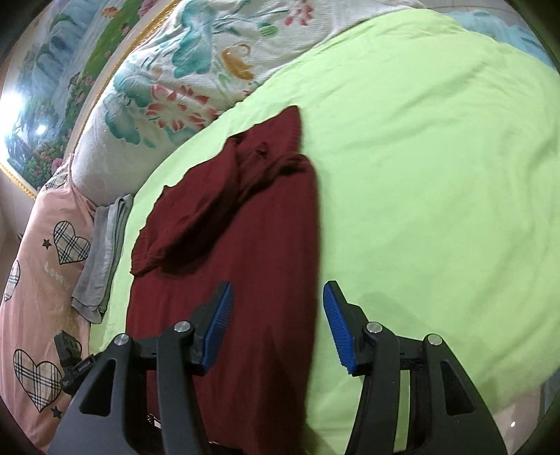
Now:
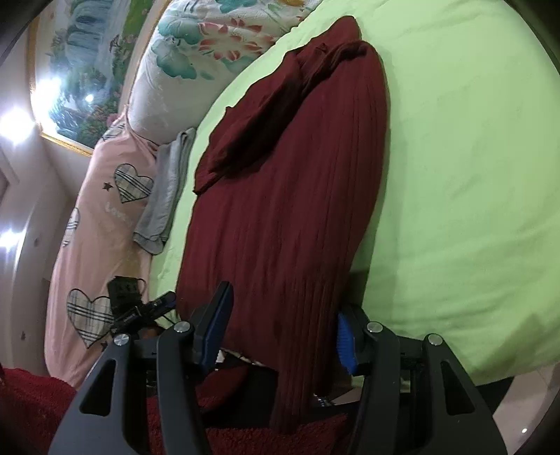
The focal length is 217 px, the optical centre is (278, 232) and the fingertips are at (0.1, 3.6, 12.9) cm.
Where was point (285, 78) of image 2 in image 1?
[223, 183]
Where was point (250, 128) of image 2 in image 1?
[189, 234]
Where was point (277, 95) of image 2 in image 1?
[215, 203]
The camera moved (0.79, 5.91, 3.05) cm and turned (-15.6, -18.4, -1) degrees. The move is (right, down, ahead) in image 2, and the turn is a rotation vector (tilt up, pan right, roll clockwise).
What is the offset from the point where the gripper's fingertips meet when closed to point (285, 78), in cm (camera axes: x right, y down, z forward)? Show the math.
In image 1: (223, 183)
Lens distortion: too large to triangulate
Depth: about 22.7 cm
Right of the camera: about 0.8 cm
Down from the camera: about -19.6 cm
Offset = (right, down, depth) - fingertips = (0.8, -19.6, 22.7) - (0.1, 3.6, 12.9) = (0.7, -23.2, 9.8) cm
Between the fingers? no
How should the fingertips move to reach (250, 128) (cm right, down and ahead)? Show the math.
In image 1: (189, 234)
Lens distortion: too large to triangulate
Depth: about 26.0 cm
Right of the camera: about -3.7 cm
Down from the camera: about -13.5 cm
Offset = (right, down, depth) - fingertips = (-3.7, -13.5, 26.0) - (0.1, 3.6, 12.9) = (-3.8, -17.1, 13.1) cm
Between the fingers? no
